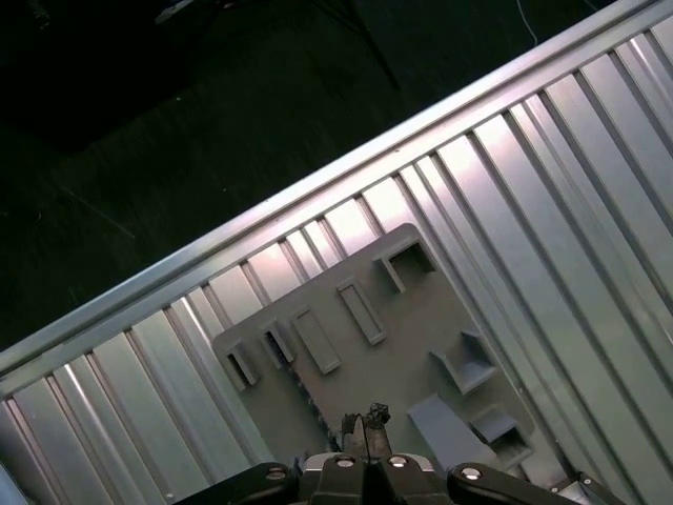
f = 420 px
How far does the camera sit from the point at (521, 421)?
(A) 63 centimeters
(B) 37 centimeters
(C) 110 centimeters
B

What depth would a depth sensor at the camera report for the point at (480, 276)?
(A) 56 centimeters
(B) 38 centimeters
B

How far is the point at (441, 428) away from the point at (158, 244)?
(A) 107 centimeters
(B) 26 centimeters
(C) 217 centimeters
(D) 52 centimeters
A

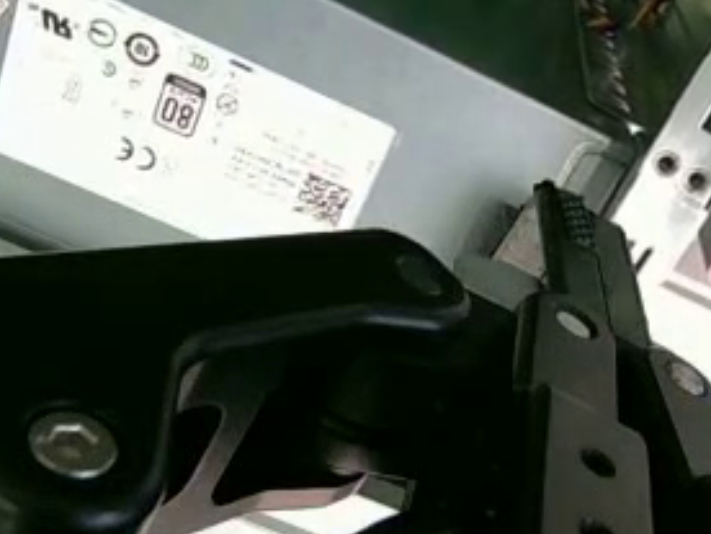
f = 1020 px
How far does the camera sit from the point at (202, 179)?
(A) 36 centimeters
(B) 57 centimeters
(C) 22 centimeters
C

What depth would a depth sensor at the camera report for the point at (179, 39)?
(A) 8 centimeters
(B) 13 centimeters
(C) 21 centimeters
C

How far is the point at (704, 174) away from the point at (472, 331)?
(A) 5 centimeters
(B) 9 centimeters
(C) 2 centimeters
B

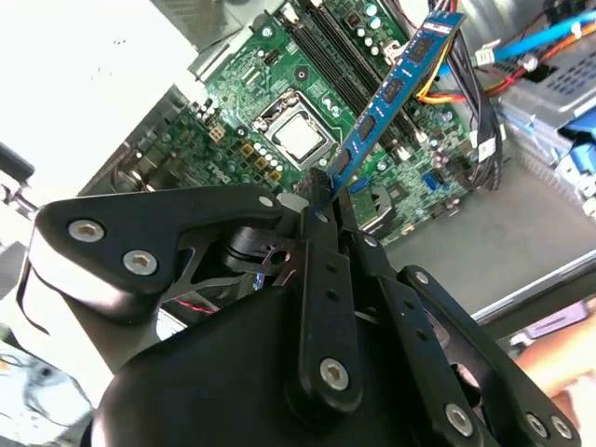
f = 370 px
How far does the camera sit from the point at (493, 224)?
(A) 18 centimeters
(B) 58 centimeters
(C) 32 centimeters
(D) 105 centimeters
C

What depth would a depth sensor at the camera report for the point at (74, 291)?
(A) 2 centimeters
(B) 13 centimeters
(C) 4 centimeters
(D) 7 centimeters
D

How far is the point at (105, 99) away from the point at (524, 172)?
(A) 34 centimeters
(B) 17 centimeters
A

